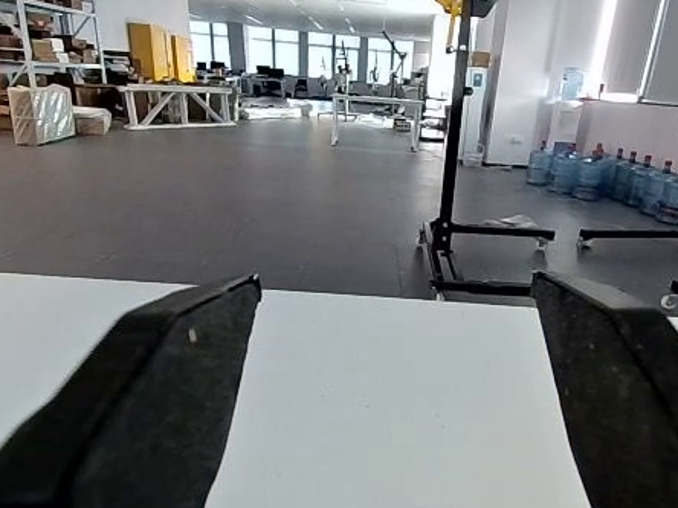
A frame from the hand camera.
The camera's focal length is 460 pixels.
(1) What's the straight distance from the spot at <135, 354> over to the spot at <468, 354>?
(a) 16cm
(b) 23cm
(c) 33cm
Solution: c
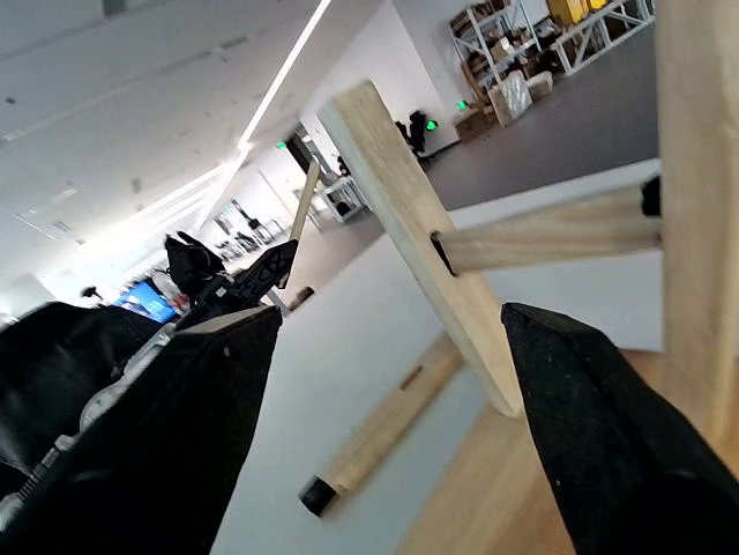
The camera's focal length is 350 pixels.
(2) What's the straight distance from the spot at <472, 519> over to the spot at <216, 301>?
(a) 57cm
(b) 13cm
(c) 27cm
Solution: c
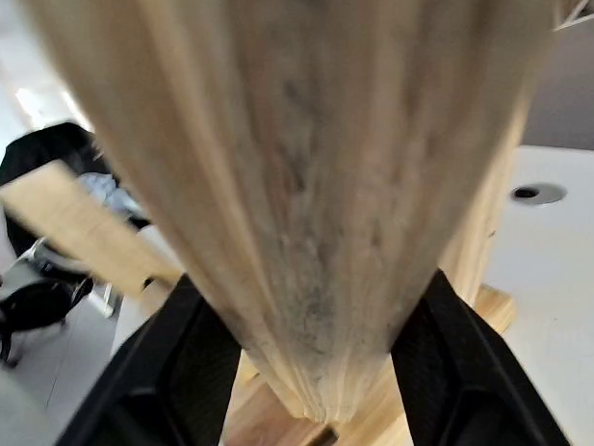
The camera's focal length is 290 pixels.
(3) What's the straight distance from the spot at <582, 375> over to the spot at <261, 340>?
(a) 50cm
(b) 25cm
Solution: b
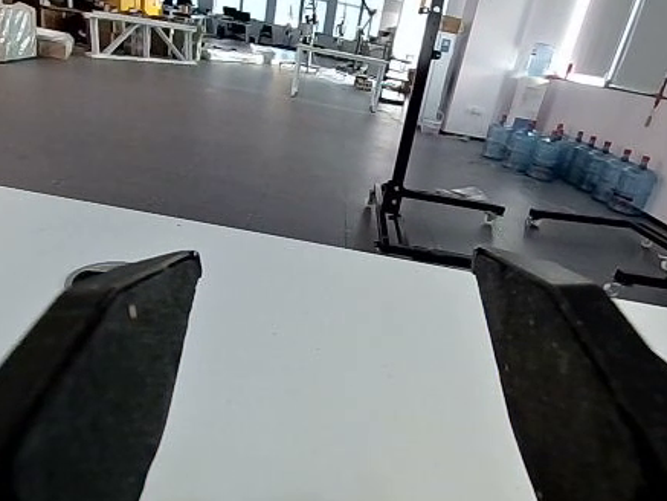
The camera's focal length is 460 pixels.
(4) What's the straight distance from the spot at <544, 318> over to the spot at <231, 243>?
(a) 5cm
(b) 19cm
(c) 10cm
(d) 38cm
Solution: d
